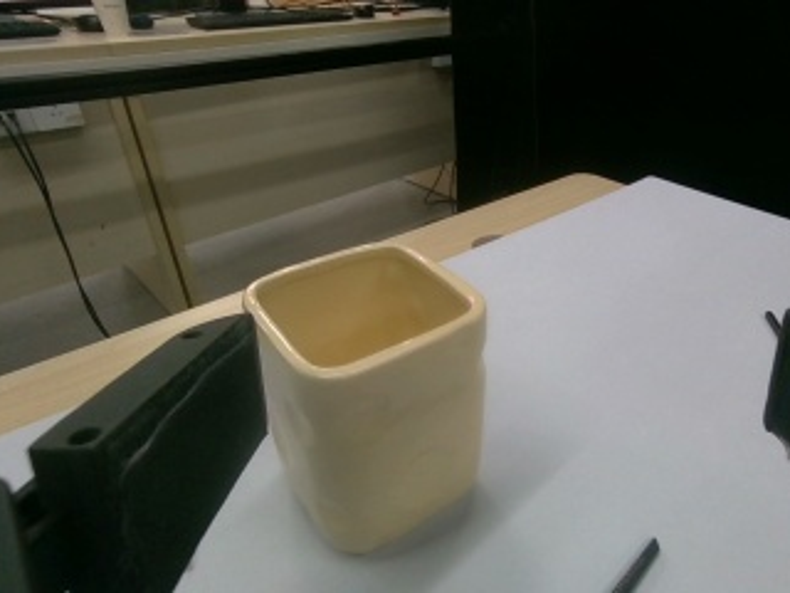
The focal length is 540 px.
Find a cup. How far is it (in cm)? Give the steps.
Location: (369, 315)
Endpoints: (353, 248), (410, 531)
Apparent size = √((410 − 353)² + (531 − 248)²) = 289 px
Physical size ≈ 13.3 cm
Distance from the camera = focal length × physical size ÷ apparent size = 540 × 13.3 ÷ 289 = 24.9 cm
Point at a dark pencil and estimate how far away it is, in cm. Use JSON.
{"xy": [638, 569], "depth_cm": 23.4}
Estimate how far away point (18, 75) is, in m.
0.753
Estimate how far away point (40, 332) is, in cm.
128.5
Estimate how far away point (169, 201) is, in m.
1.304
